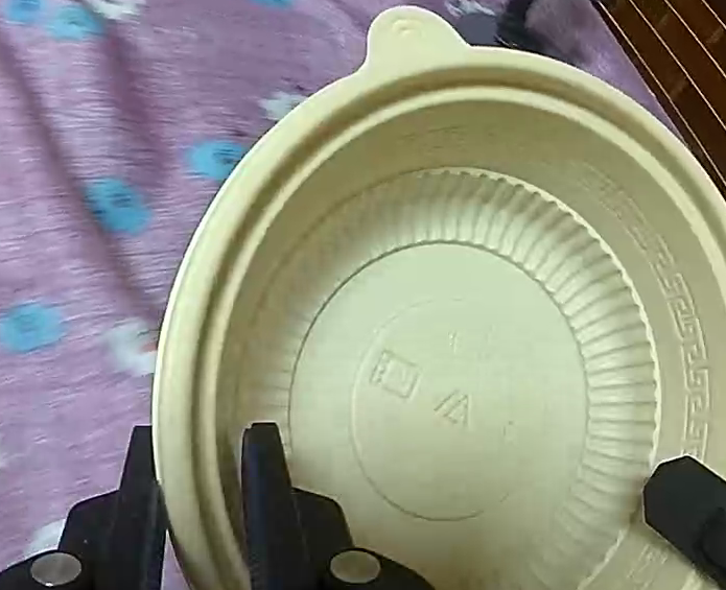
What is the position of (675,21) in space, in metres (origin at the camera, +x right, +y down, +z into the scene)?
(0.528, -0.418, 0.885)

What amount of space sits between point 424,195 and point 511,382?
0.054 m

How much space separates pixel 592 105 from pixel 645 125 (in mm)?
14

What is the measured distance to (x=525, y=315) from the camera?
171 millimetres

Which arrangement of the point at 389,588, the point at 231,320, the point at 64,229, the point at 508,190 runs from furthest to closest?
the point at 64,229
the point at 508,190
the point at 231,320
the point at 389,588

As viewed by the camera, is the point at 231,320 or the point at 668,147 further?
the point at 668,147

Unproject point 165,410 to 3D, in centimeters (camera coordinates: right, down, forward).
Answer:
(-3.1, 1.9, 9.9)

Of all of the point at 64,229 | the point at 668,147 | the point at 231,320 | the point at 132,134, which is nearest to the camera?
the point at 231,320

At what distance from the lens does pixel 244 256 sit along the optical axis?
0.380 ft

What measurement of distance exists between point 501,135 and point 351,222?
0.139 feet

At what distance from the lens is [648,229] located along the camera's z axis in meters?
0.157

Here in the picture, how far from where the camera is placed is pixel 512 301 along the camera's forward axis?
17.0cm

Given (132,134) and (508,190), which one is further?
(132,134)

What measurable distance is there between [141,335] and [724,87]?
3.112 ft

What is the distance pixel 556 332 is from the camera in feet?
0.567

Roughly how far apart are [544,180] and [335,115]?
6.5 centimetres

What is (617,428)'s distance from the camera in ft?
0.544

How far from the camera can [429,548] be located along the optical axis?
153mm

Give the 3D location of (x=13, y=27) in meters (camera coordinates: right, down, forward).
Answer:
(-0.146, -0.117, 0.231)

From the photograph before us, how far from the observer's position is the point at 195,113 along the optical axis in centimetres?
25.4

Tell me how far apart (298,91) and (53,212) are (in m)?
0.131

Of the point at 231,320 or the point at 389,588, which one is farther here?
the point at 231,320

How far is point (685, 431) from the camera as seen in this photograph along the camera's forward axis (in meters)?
0.155
